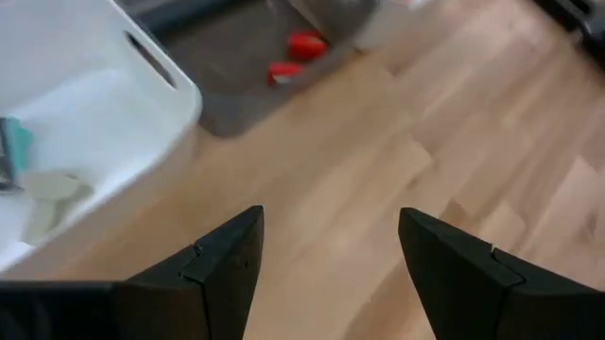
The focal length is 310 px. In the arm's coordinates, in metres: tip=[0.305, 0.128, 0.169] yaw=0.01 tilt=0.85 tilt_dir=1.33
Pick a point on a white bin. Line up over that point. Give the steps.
White bin: at (108, 116)
Going straight down, the gripper lands at: (264, 283)
Gap right in the image ≈ -0.144 m
Gap up in the image ≈ 0.129 m
Image right, in the arm's axes = (cos(yaw), sin(yaw)) = (cos(0.01), sin(0.01)) = (1.000, 0.010)
Image up, in the arm's axes = (-sin(yaw), cos(yaw)) = (-0.010, 1.000)
Move = gap right × image right + gap up × image up = -0.144 × (1.000, 0.010) + 0.129 × (-0.010, 1.000) = (-0.145, 0.128) m
New position = tip + move = (0.305, 0.128) + (-0.145, 0.128) = (0.160, 0.256) m
Distance to move = √((-0.145)² + 0.128²) = 0.193 m
Lined up already (within 0.02 m)? 0.193 ≥ 0.02, so no
